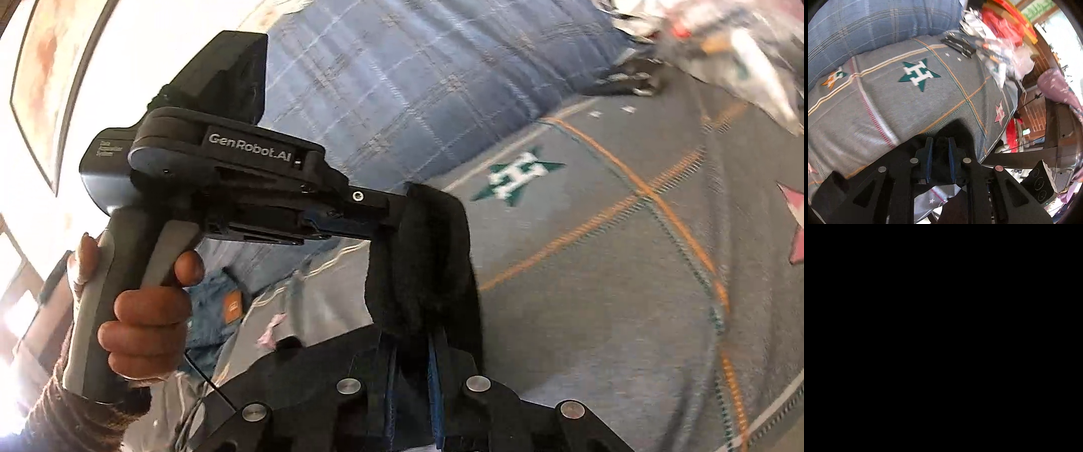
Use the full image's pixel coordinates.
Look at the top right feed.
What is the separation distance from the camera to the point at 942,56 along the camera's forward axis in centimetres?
30.6

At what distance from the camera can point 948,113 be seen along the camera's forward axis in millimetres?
259

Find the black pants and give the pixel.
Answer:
(959, 131)

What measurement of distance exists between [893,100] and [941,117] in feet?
0.379

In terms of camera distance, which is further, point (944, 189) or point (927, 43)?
point (927, 43)

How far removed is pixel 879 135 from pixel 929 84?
0.166m

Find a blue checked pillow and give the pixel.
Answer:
(877, 25)

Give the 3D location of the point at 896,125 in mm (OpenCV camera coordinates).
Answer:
(-90, 26, 203)

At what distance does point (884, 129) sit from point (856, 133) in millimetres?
68

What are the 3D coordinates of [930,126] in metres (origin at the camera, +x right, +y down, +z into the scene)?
(-0.022, 0.031, 0.233)

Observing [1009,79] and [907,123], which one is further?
[1009,79]

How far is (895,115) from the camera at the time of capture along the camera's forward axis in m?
0.208

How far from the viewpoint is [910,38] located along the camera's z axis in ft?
1.013

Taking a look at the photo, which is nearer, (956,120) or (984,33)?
(956,120)

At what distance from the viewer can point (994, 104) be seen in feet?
1.135

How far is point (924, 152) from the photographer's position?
0.312 feet

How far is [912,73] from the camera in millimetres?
250

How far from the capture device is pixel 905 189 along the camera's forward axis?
0.163 ft

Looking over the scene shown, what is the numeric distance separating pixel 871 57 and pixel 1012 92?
588 mm
